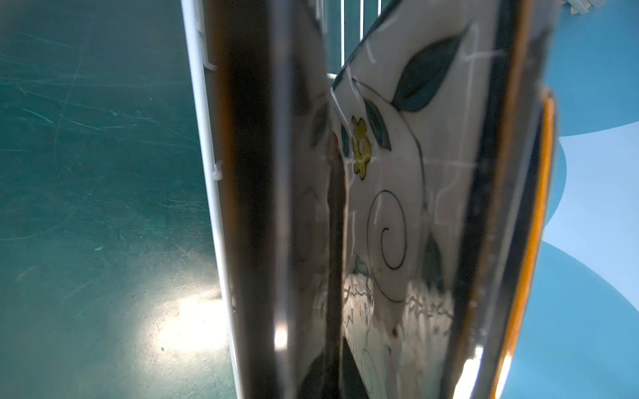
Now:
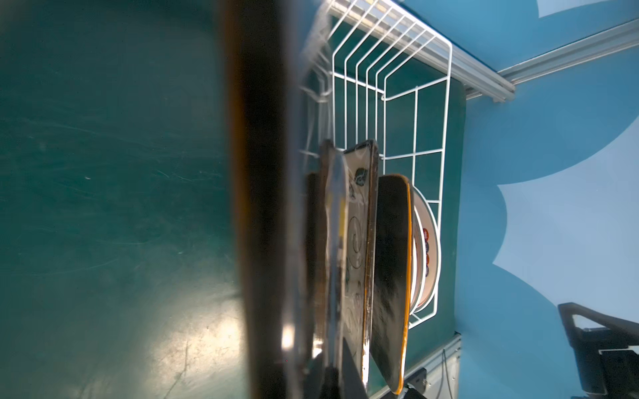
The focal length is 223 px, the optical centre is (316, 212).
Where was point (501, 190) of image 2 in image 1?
[562, 142]
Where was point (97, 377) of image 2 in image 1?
out of view
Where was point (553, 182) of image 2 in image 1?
out of view
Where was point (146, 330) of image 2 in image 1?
[62, 361]
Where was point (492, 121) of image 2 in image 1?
[564, 47]
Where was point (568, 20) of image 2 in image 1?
out of view
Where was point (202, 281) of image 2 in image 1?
[146, 287]
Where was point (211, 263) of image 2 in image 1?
[157, 260]
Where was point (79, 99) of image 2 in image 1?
out of view
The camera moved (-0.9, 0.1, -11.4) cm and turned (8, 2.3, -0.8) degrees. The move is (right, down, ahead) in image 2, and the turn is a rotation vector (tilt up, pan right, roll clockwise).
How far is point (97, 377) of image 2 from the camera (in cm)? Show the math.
Same point in image 1: out of view, so can't triangulate
Estimated depth: about 24.7 cm
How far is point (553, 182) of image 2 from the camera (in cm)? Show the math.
Same point in image 1: out of view, so can't triangulate
Estimated depth: about 53.6 cm
